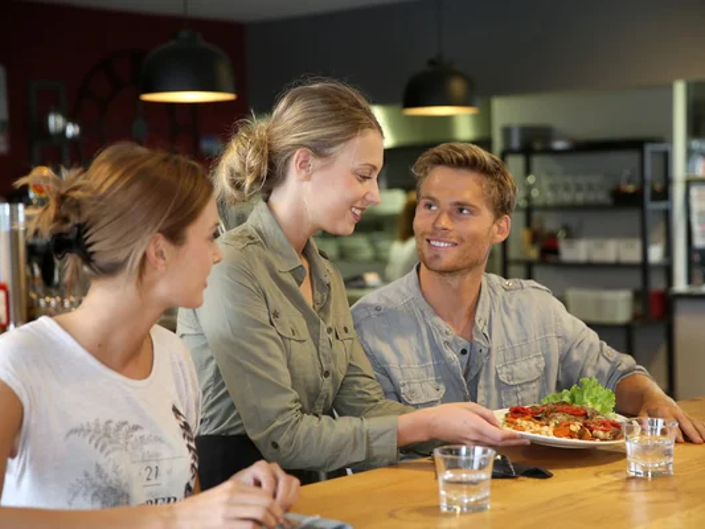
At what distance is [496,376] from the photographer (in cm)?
285

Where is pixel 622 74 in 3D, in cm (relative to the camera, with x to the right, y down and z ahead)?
(190, -134, 768)

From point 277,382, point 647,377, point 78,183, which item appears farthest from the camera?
point 647,377

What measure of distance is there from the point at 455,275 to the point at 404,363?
0.28 m

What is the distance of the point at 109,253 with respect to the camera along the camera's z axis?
5.88 ft

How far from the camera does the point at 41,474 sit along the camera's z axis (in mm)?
1693

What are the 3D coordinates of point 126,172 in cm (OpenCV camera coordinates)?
(-37, -15, 180)

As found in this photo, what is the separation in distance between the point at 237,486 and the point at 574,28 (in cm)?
688

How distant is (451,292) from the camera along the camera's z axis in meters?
2.89

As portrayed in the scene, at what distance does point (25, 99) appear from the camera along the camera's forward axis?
8.41 m

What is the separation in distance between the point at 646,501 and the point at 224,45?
27.3 ft

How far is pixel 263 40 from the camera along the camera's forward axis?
9776 millimetres

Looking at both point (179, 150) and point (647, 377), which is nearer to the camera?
point (179, 150)

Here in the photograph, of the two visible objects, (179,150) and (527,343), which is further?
(527,343)

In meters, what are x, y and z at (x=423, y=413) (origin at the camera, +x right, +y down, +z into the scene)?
(0.15, 0.30, 2.21)

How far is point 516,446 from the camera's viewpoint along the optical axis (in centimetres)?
235

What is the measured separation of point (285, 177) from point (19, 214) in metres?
2.23

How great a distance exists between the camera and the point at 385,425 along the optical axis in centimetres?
221

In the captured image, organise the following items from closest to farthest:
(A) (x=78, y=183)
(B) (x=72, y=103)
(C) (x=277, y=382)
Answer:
(A) (x=78, y=183)
(C) (x=277, y=382)
(B) (x=72, y=103)

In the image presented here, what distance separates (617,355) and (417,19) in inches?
247

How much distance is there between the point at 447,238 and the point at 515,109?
219 inches

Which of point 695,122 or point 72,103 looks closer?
point 695,122

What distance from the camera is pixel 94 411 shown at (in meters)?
1.75
